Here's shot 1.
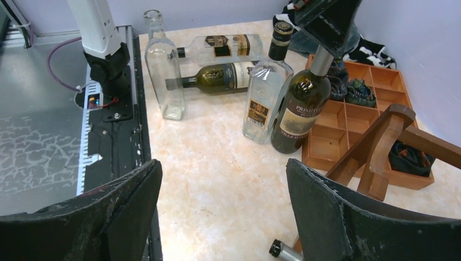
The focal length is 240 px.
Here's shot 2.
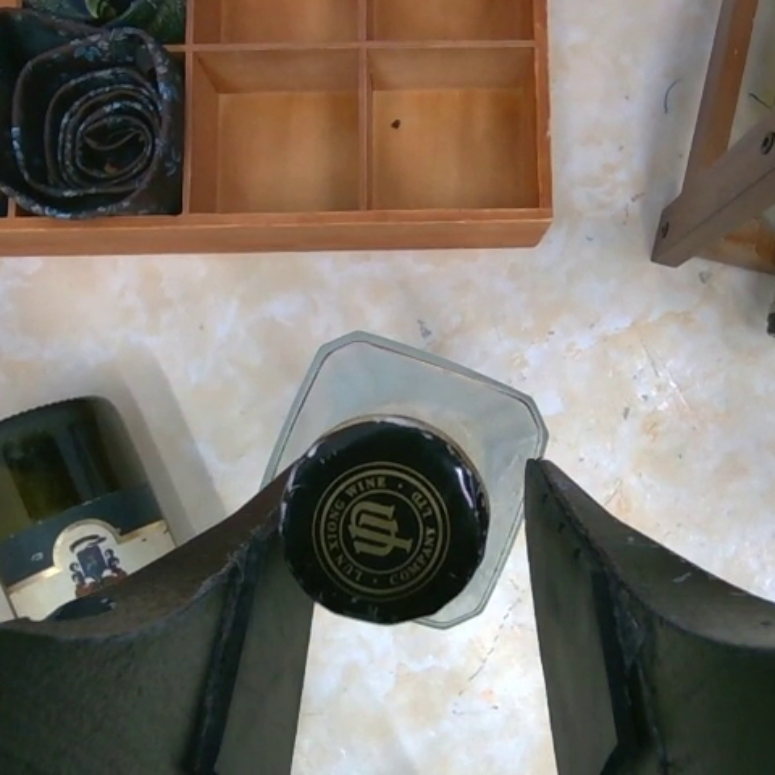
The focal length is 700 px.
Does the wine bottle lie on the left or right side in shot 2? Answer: left
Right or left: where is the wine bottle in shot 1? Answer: right
